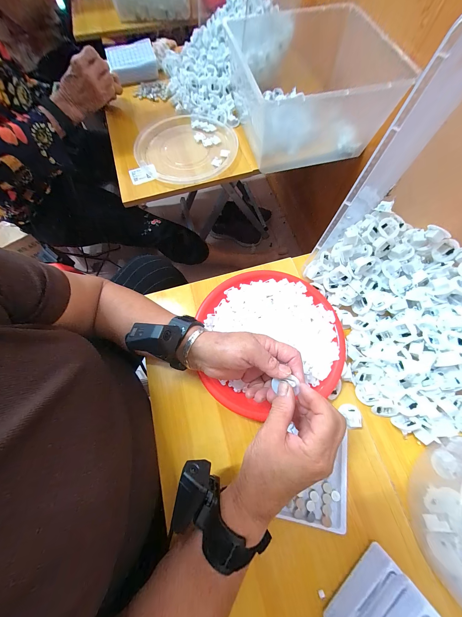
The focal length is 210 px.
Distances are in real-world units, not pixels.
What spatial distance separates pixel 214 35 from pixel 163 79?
0.204m

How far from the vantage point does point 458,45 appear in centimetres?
15.3

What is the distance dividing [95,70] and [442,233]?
72.0 cm

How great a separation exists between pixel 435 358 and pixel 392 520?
0.217 metres

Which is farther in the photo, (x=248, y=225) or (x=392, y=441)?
(x=248, y=225)

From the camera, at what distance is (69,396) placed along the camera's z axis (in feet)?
0.667

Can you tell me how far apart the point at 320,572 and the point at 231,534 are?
0.162 metres

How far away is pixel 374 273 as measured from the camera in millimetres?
345

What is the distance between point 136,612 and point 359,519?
0.266 meters

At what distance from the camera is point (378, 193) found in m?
0.335

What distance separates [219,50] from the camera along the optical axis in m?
0.597

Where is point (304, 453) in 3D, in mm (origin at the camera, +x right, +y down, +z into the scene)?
(67, 132, 196)

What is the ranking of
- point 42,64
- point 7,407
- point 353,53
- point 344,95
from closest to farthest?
point 7,407 < point 344,95 < point 353,53 < point 42,64

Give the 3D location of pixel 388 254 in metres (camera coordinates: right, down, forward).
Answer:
(0.254, -0.087, 0.346)

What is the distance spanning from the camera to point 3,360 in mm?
177

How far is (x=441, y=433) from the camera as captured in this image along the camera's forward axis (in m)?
0.290

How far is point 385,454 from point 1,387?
434 millimetres

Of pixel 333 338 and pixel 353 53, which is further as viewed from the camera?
pixel 353 53

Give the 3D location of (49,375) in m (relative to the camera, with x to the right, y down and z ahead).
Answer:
(-0.167, 0.062, 0.198)

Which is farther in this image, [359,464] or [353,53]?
[353,53]

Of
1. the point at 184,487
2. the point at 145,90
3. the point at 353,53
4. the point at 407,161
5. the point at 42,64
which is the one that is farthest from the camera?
the point at 42,64

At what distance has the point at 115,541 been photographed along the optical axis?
19.3 cm

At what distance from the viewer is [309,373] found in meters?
0.316
